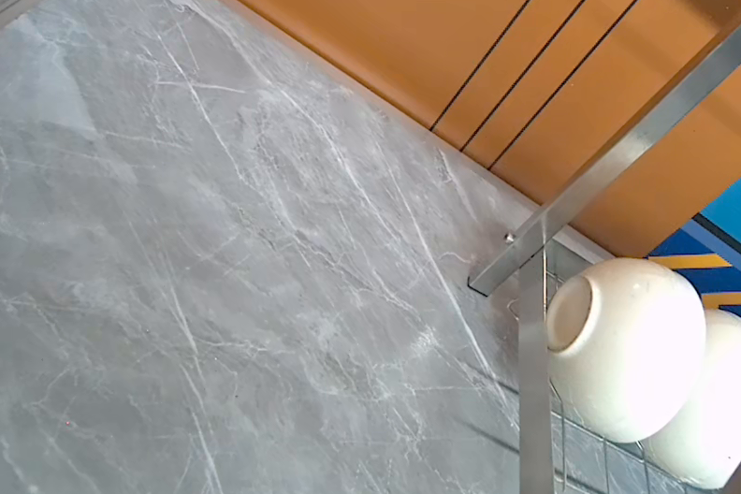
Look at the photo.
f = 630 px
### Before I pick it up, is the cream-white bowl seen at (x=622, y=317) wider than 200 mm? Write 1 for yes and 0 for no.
0

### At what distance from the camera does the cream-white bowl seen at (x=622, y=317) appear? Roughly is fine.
Maybe 15 in.

